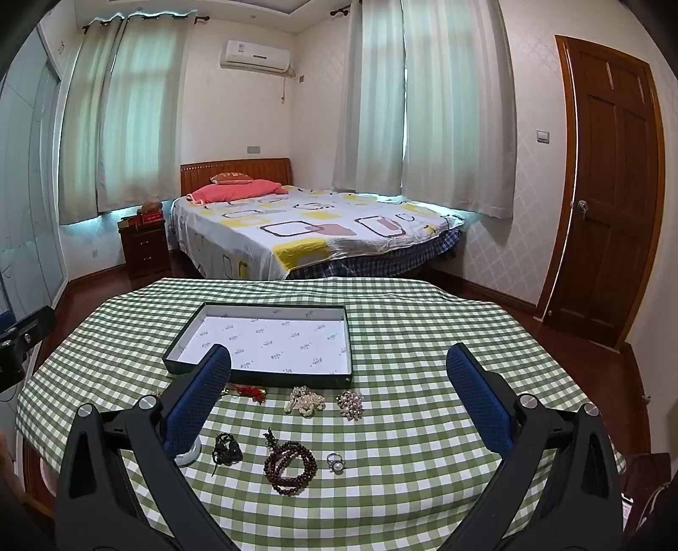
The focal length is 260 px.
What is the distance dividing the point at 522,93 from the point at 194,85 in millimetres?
2948

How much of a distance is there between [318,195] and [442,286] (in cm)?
132.4

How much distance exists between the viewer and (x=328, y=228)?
1099mm

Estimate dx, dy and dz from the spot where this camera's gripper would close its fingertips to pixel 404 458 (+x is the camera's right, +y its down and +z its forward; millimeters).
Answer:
(82, 200, 136)

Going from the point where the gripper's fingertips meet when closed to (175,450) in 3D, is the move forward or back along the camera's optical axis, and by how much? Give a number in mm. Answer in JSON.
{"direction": "back", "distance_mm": 74}

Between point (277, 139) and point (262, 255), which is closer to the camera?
point (262, 255)

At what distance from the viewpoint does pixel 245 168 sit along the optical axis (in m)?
2.62

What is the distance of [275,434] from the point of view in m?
0.30

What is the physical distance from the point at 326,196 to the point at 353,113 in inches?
33.00

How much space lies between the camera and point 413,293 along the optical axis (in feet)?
2.41

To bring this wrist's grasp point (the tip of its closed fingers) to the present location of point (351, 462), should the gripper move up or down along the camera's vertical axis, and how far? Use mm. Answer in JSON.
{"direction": "down", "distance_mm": 198}

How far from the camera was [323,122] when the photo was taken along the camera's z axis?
8.128ft

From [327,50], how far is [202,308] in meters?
3.00

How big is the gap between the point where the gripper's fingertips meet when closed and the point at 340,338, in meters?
0.39

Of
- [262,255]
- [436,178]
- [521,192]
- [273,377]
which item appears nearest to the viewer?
[273,377]

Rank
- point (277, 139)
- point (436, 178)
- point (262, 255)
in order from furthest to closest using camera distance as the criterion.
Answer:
point (277, 139)
point (436, 178)
point (262, 255)

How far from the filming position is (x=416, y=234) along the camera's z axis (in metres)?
1.37

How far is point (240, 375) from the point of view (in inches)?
14.49

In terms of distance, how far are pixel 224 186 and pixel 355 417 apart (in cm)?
236.5

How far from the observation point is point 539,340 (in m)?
1.23

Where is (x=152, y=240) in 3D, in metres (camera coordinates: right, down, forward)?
(-1.646, -0.291, 1.862)

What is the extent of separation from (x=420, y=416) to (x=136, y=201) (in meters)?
2.69

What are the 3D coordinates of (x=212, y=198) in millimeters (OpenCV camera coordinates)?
(-1108, -660, 2031)

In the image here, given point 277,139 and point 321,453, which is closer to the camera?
point 321,453

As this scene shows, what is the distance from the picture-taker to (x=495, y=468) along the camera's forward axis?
0.22m

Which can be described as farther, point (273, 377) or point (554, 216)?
point (554, 216)

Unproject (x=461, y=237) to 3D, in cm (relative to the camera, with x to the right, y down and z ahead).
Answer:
(89.5, -26.1, 175.5)
